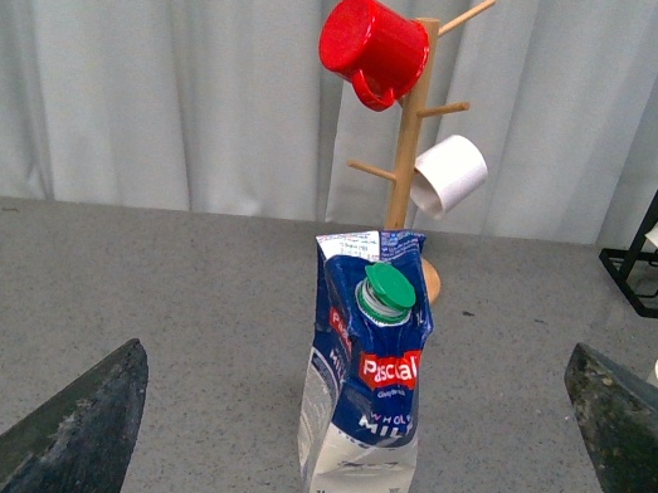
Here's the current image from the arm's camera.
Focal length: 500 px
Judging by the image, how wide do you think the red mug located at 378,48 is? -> 9 centimeters
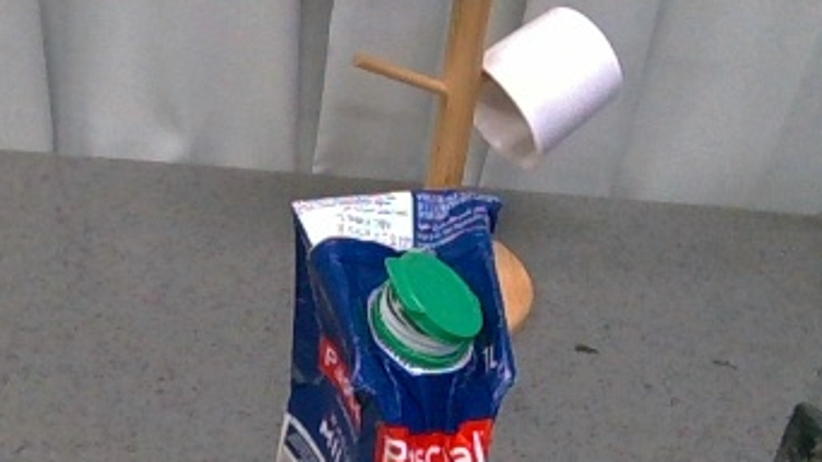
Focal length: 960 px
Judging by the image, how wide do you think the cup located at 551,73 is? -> 9 centimeters
